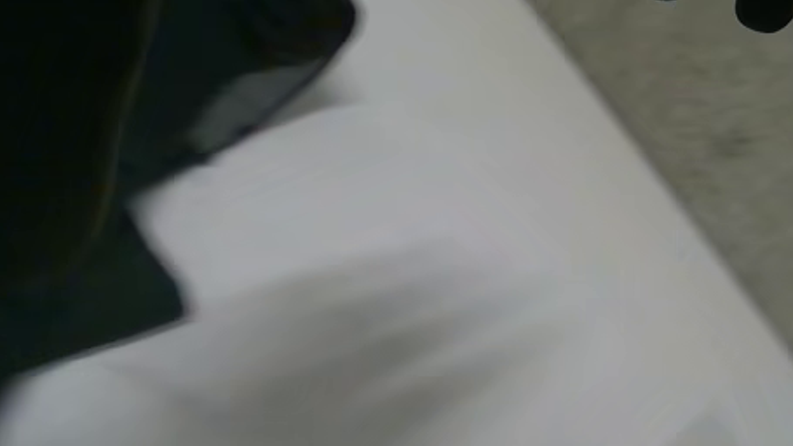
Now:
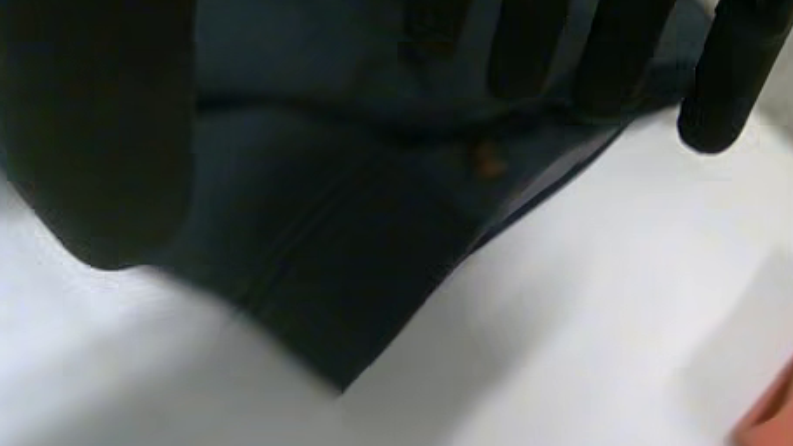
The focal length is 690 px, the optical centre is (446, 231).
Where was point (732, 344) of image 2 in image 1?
out of view
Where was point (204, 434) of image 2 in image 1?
out of view
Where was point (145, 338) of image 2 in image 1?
[71, 414]
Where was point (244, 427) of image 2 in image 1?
out of view
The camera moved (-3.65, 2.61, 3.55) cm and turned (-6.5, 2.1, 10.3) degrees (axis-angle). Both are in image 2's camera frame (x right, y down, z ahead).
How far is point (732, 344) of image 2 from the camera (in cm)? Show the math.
Match in image 1: out of view, so can't triangulate
Depth ≈ 32.6 cm
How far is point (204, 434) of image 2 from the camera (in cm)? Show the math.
Match in image 1: out of view, so can't triangulate
Depth ≈ 17.7 cm
